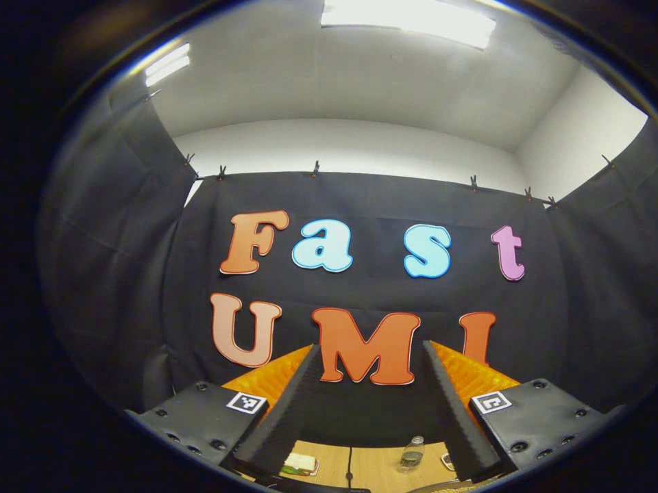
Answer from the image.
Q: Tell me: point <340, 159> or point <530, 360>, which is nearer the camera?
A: point <530, 360>
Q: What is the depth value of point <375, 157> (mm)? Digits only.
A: 1568
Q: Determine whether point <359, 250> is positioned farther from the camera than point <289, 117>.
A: no
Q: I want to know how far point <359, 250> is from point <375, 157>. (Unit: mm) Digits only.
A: 1144
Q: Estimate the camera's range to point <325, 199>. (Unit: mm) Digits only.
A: 943
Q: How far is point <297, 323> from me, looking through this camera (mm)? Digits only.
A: 691
